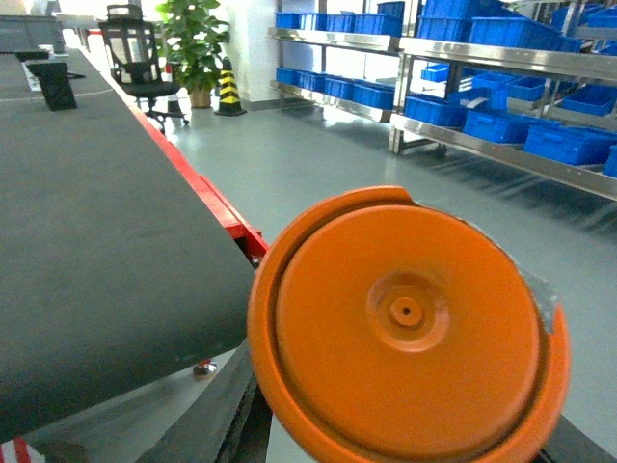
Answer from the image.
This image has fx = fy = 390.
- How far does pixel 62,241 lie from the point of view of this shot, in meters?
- 0.542 metres.
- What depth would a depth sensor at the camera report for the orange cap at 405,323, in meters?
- 0.065 metres.
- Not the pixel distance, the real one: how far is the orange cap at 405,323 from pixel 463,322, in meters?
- 0.010 metres.
